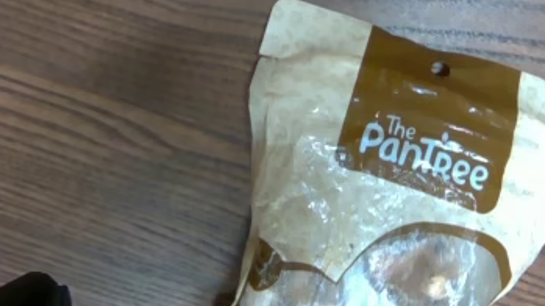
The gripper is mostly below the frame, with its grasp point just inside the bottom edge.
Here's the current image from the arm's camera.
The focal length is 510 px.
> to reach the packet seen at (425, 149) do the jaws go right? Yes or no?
yes
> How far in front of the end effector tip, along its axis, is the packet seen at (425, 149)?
~11.0 centimeters
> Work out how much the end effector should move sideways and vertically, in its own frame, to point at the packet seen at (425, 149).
right by 4.9 centimeters / down by 2.7 centimeters
